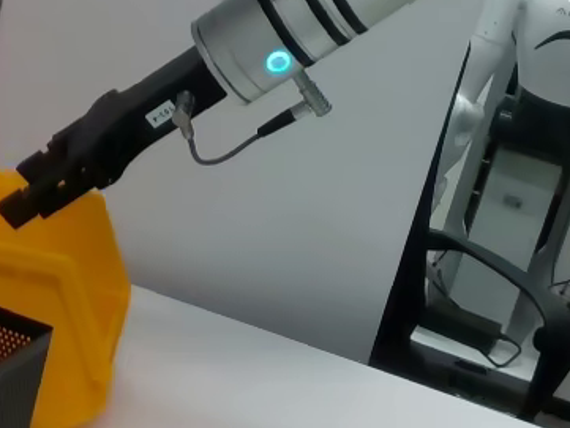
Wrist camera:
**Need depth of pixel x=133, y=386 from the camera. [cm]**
The camera is 66.5 cm from pixel x=133, y=386.

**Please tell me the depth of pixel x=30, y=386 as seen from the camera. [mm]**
Depth: 445 mm.

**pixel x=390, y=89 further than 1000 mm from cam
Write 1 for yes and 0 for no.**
0

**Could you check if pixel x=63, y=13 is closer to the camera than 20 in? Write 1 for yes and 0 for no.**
0

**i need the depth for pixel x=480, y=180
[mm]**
That's 2509 mm.

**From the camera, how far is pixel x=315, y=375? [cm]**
76.6 cm from the camera.

